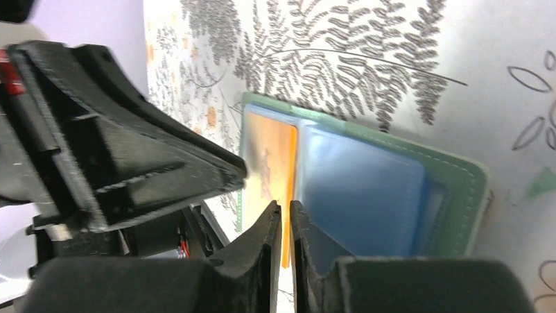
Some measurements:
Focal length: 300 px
How far must I push the gripper forward so the fingertips line up with the tan credit card at pixel (270,135)?
Around 4.8 centimeters to go.

left/right distance from the fingertips to the tan credit card at pixel (270,135)
Close to 0.9 centimeters left.

